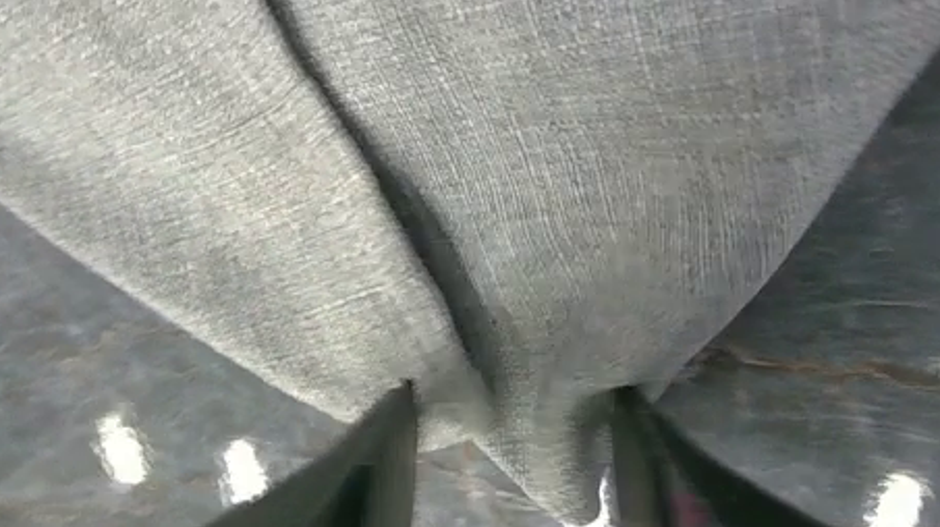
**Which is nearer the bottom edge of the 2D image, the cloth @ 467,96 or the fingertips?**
the fingertips

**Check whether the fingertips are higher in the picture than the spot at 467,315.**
no

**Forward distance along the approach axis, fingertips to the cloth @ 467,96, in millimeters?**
approx. 25 millimeters

